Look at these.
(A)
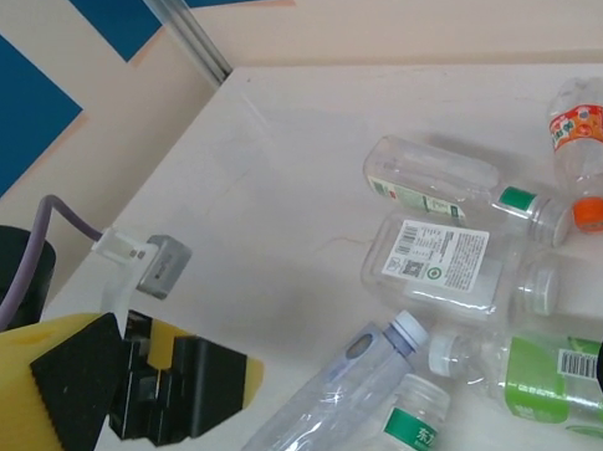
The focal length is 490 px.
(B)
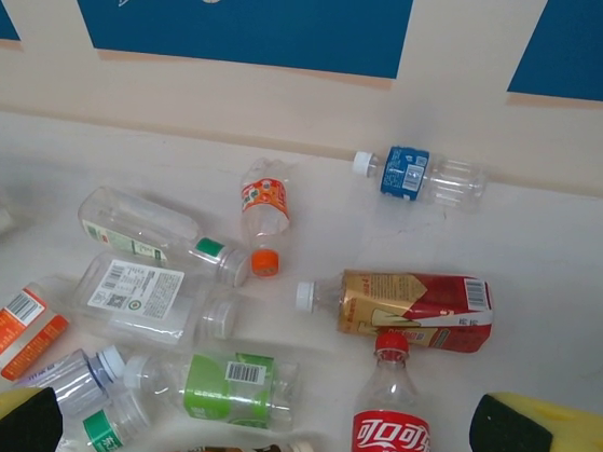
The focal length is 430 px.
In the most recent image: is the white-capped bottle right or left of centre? Left.
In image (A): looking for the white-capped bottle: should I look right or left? Right.
